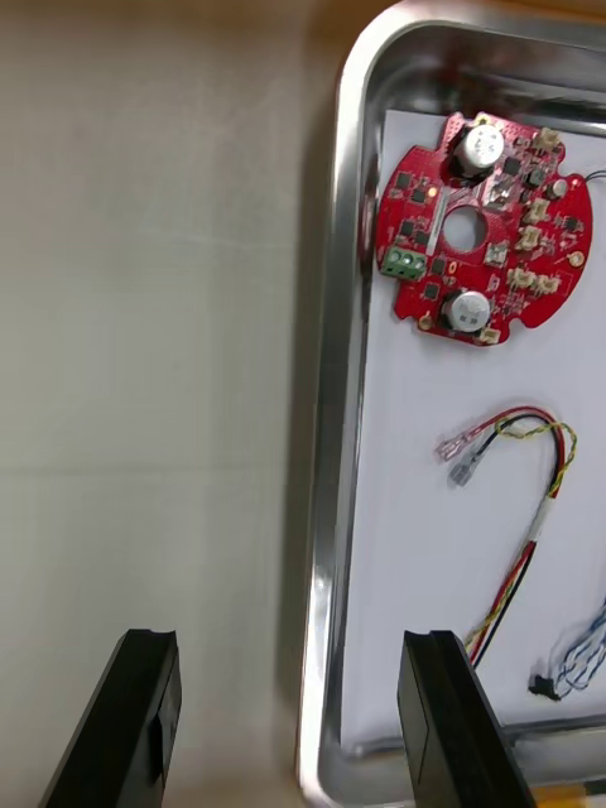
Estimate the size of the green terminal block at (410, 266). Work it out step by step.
Real size ~ 1.8 cm
Endpoints: (385, 258), (426, 271)
Apparent size = sqrt((426 - 385)**2 + (271 - 258)**2) = 43 px
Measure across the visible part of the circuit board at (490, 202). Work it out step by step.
Real size ~ 9.1 cm
Endpoints: (456, 338), (511, 122)
Apparent size = sqrt((511 - 456)**2 + (338 - 122)**2) = 223 px
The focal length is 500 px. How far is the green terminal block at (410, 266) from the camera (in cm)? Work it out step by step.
Distance = focal length * real size / apparent size = 500 * 1.8 / 43 = 20.9 cm
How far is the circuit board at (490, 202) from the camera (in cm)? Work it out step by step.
Distance = focal length * real size / apparent size = 500 * 9.1 / 223 = 20.4 cm
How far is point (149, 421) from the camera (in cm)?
20.7
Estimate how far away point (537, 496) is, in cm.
25.0
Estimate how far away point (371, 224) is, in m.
0.207
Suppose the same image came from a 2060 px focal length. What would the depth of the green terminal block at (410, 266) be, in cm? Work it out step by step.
Distance = focal length * real size / apparent size = 2060 * 1.8 / 43 = 86.2 cm
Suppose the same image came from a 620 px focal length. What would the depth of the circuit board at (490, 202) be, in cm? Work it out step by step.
Distance = focal length * real size / apparent size = 620 * 9.1 / 223 = 25.3 cm
